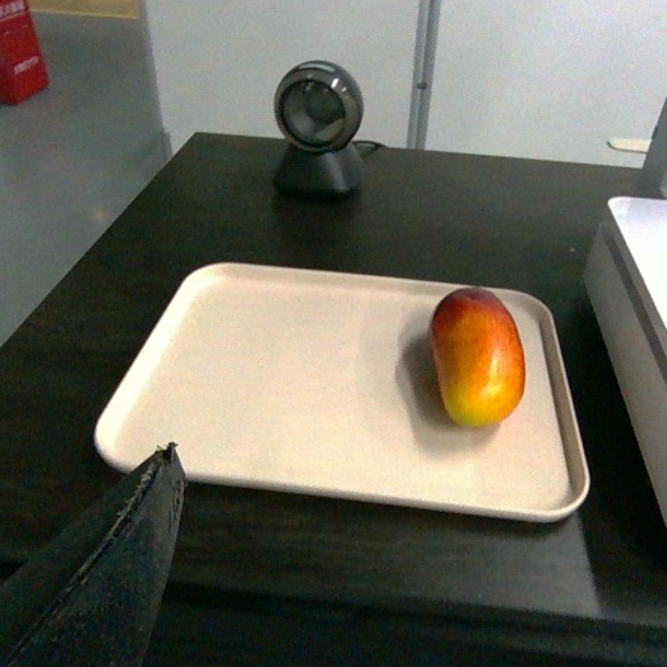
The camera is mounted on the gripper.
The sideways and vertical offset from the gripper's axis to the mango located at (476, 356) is 0.06 metres to the right and 0.14 metres down.
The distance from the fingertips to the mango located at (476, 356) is 0.29 metres.
